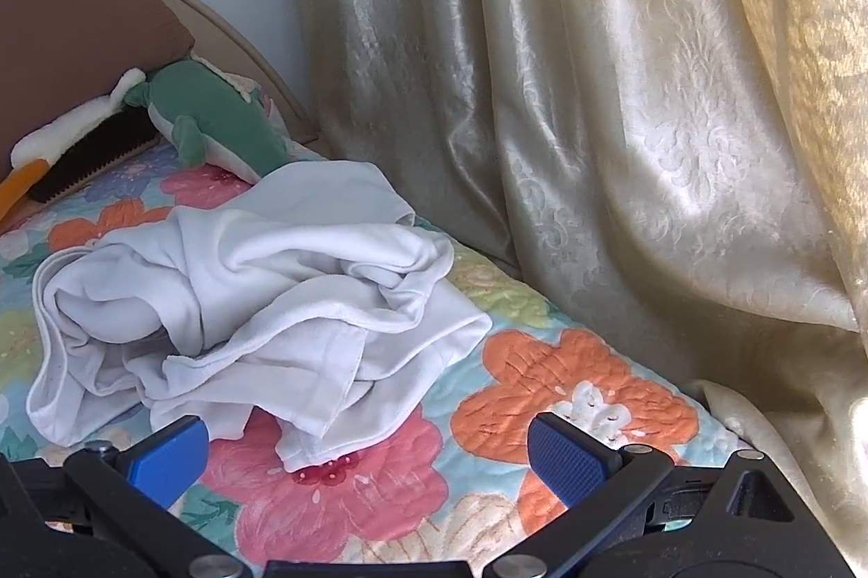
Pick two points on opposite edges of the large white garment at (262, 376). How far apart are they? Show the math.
Physical span ≈ 17.5 cm
Opposite edges: (199, 209), (297, 468)
Span in pixels = √((297 − 199)² + (468 − 209)²) = 277 px
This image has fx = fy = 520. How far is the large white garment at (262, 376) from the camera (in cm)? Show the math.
Distance from the camera = focal length × physical span ÷ span in pixels = 520 × 17.5 ÷ 277 = 32.9 cm
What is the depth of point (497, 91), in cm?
55.6
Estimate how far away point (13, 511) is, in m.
0.060
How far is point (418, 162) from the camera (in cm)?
81.8
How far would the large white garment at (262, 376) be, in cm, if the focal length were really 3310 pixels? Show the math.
Distance from the camera = focal length × physical span ÷ span in pixels = 3310 × 17.5 ÷ 277 = 209.1 cm
